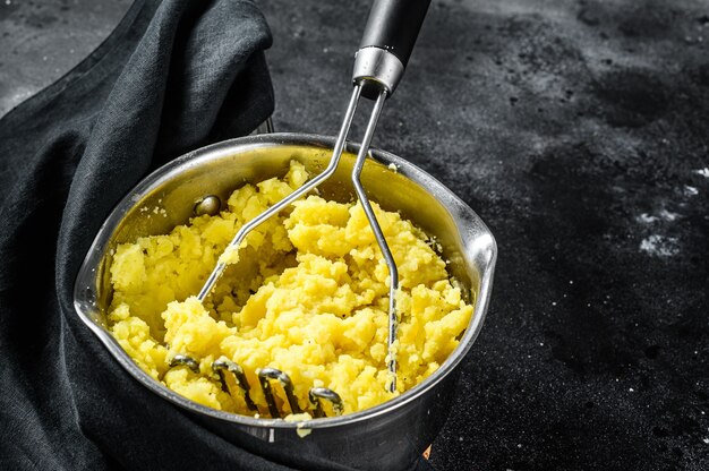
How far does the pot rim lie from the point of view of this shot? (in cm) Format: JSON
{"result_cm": 53.4}

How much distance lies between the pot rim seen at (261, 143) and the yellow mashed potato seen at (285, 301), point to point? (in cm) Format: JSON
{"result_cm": 7.8}

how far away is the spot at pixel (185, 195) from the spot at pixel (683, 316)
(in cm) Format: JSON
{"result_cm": 27.2}

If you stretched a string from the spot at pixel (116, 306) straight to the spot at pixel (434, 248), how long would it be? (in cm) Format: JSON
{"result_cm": 13.8}

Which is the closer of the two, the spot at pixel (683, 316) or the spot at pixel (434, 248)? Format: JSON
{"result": "spot at pixel (434, 248)"}

